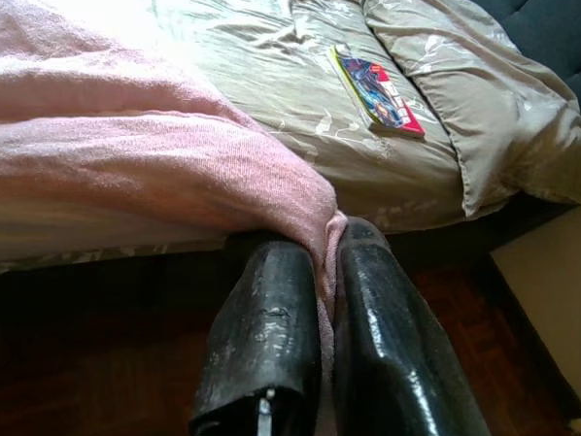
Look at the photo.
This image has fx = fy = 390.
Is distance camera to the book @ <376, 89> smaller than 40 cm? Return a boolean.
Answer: False
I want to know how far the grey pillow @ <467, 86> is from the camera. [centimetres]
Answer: 82.2 cm
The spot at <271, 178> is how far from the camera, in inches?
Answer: 3.3 in
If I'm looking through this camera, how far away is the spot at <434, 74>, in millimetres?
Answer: 834 mm
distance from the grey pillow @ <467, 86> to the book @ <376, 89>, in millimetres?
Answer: 204 mm
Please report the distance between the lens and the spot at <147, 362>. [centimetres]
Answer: 85.5 cm
